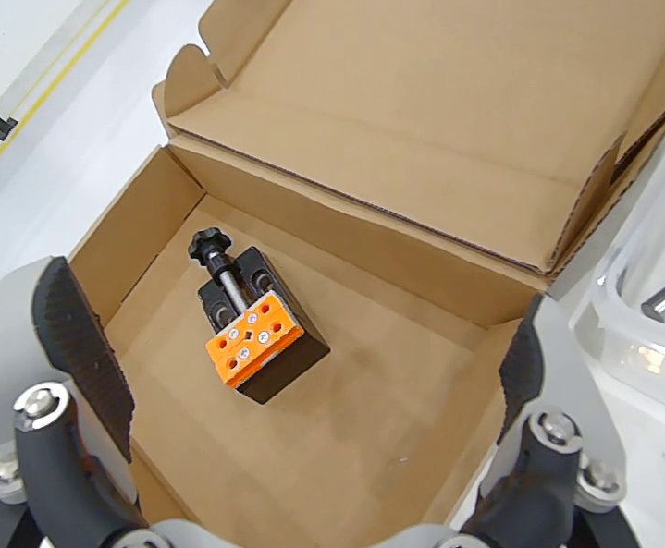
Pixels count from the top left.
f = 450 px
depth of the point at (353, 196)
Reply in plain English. Roughly 0.252 m from the viewpoint.
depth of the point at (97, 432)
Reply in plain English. Roughly 0.081 m from the viewpoint.
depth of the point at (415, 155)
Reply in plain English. Roughly 0.268 m from the viewpoint.
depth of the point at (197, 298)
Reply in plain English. Roughly 0.353 m from the viewpoint.
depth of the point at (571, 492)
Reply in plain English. Roughly 0.077 m from the viewpoint.
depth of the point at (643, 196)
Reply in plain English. Roughly 0.168 m from the viewpoint.
